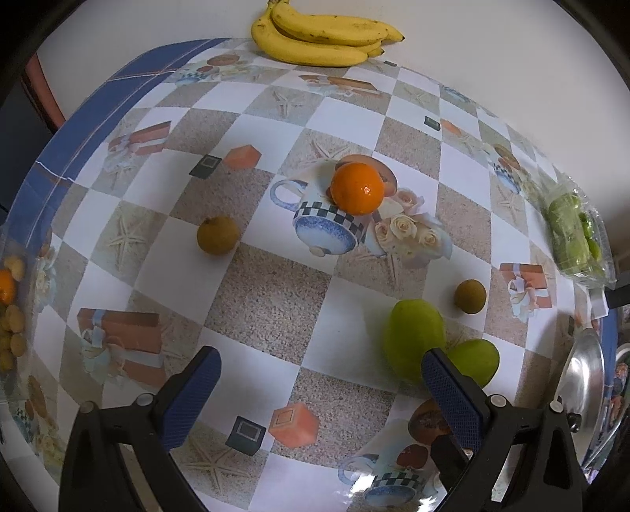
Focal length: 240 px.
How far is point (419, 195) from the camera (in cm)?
18.4
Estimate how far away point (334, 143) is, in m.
0.188
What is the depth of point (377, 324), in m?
0.152
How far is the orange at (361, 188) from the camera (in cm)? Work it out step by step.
True size ≈ 3.6 cm
Endpoints: (330, 185), (385, 192)
Size in the image = √((385 - 330)² + (192 - 185)²) = 55 px
Distance from the camera = focal length · true size / size in the image = 240 · 3.6 / 55 = 15.7 cm
